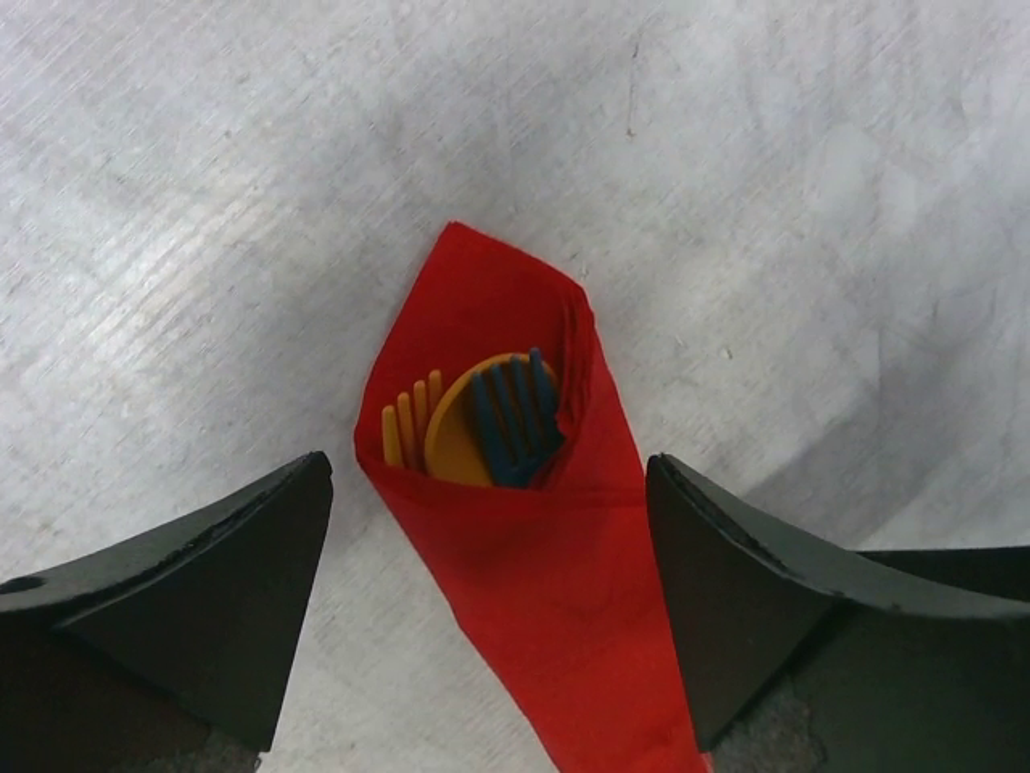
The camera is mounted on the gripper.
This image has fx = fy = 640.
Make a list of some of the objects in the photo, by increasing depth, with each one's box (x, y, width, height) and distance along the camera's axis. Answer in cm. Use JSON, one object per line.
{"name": "yellow plastic fork", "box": [381, 370, 62, 102], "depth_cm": 15.6}
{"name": "yellow plastic spoon", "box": [423, 353, 106, 133], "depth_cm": 15.9}
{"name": "blue plastic fork", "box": [472, 348, 93, 140], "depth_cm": 16.2}
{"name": "red cloth napkin", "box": [354, 224, 353, 549], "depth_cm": 16.7}

